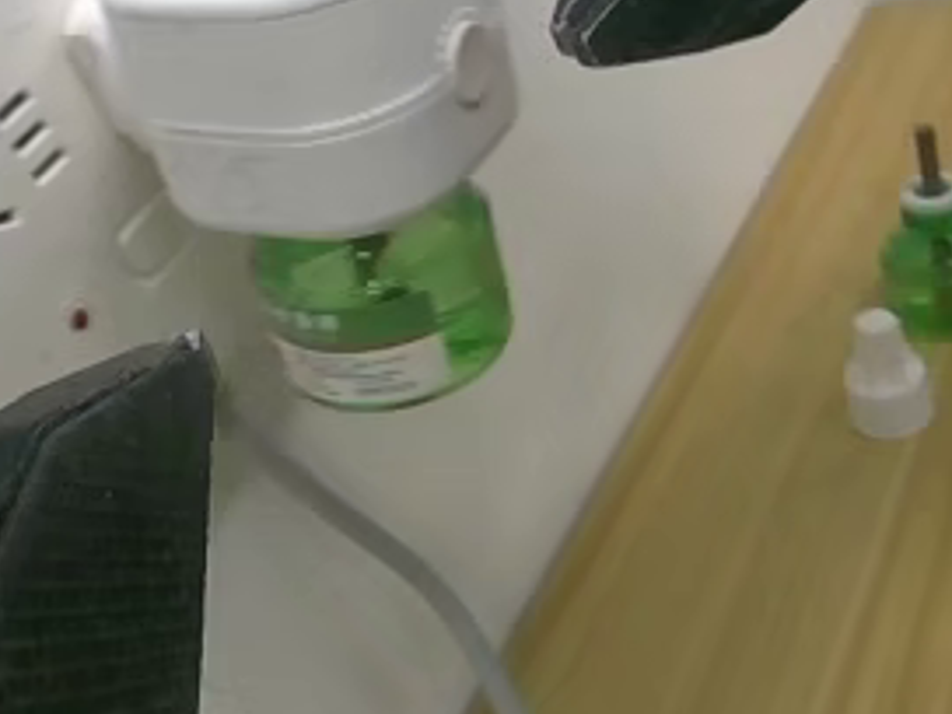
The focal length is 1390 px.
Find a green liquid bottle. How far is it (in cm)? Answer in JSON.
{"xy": [390, 320], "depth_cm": 22.7}
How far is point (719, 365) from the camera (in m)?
0.503
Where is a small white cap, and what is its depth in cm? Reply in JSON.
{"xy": [890, 386], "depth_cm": 43.5}
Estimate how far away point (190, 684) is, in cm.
9.4
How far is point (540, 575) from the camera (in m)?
0.434
